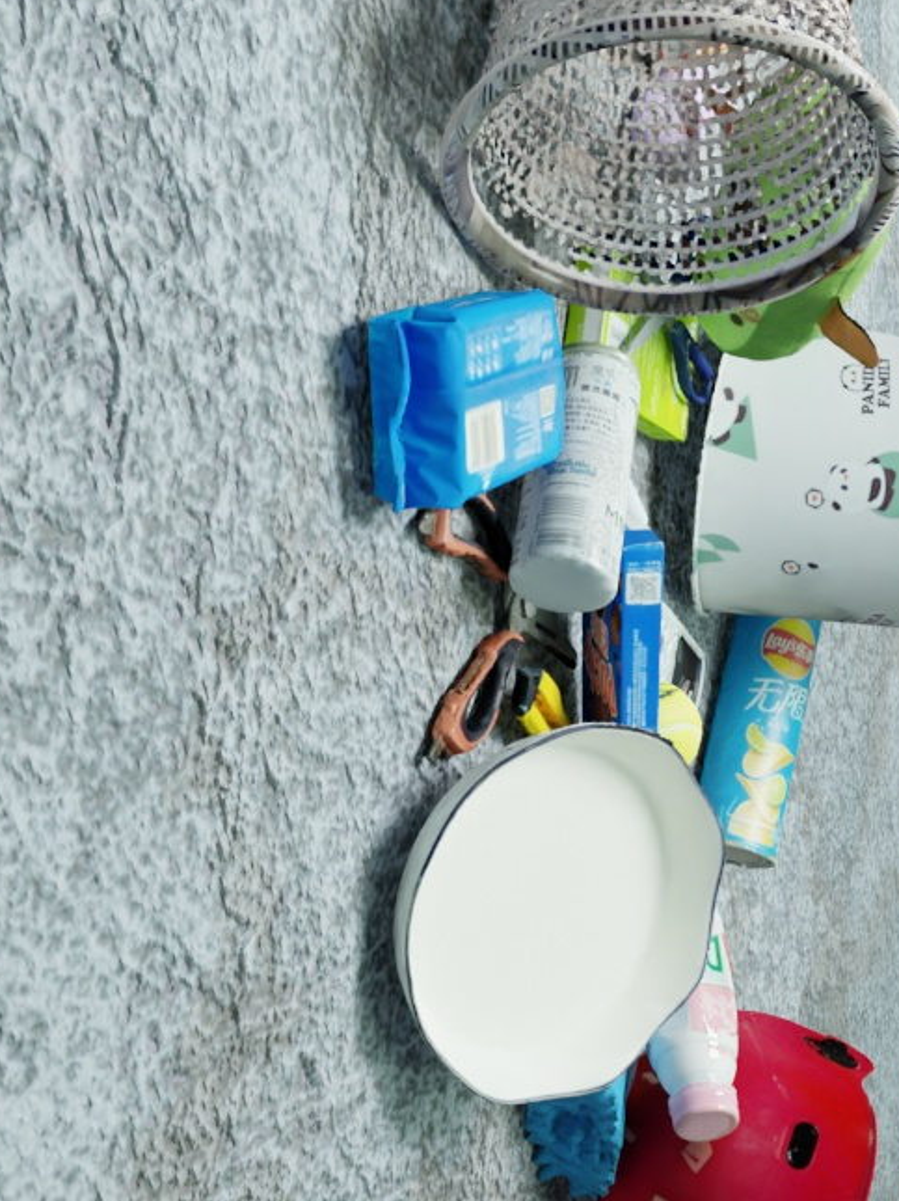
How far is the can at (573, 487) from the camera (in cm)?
93.4
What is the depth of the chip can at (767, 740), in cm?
129.8
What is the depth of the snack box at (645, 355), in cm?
106.1
